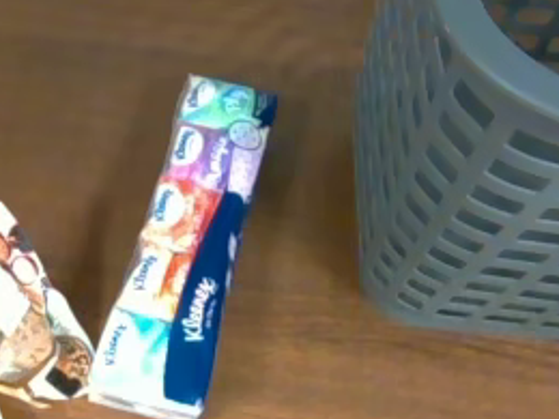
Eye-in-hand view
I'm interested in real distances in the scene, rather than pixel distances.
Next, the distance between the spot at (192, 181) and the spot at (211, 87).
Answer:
About 3.5 inches.
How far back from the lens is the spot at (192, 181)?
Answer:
About 19.6 inches.
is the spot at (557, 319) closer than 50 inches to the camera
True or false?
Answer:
True.
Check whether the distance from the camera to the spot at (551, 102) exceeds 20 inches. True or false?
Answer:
False.
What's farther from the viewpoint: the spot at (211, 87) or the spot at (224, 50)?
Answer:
The spot at (224, 50).
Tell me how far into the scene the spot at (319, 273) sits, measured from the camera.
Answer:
About 21.5 inches.
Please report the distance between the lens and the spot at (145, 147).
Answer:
About 22.8 inches.
